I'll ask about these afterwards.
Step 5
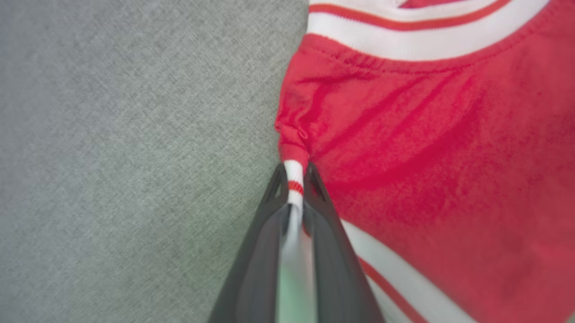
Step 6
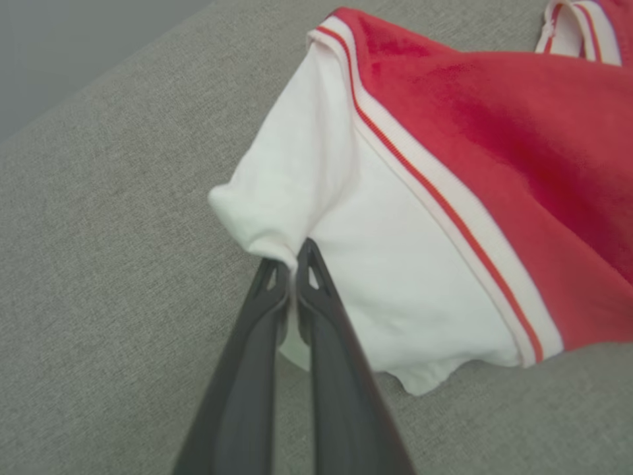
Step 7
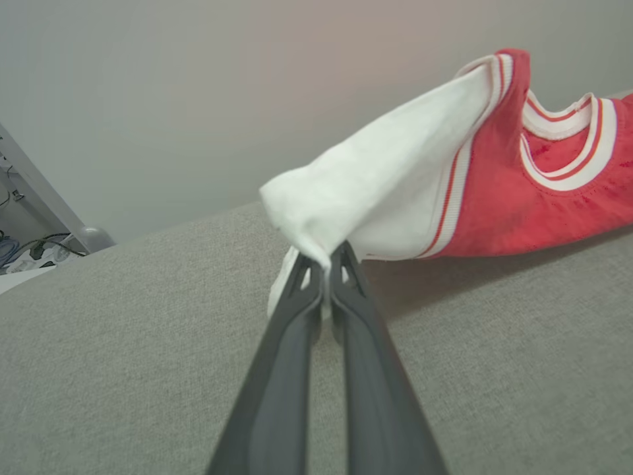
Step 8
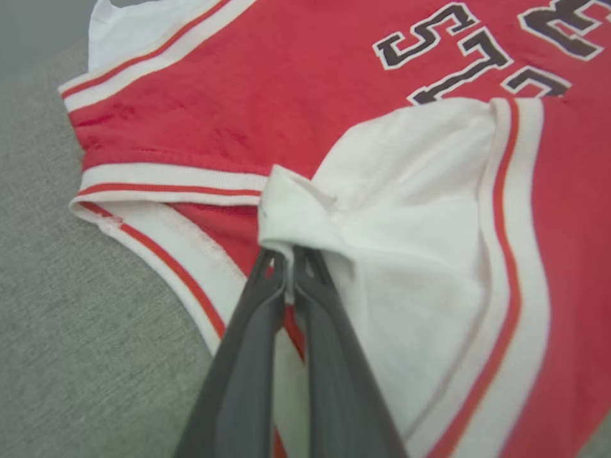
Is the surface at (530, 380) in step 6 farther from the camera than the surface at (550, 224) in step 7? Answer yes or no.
no

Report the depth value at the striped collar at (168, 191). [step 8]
11.9 cm

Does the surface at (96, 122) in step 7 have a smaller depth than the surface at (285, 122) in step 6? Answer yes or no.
no

